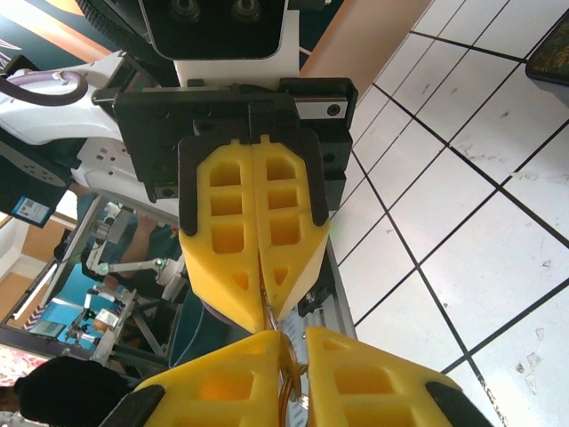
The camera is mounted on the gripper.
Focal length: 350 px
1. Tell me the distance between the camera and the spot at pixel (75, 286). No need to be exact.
342 centimetres
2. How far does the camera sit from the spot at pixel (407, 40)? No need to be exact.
59 centimetres
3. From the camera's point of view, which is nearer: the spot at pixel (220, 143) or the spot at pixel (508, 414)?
the spot at pixel (220, 143)
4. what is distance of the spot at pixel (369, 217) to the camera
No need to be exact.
45 centimetres
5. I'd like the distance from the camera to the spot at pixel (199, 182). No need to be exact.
12 centimetres
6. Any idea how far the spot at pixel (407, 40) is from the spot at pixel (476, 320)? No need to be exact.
50 centimetres
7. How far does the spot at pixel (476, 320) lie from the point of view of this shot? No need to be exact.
26 centimetres
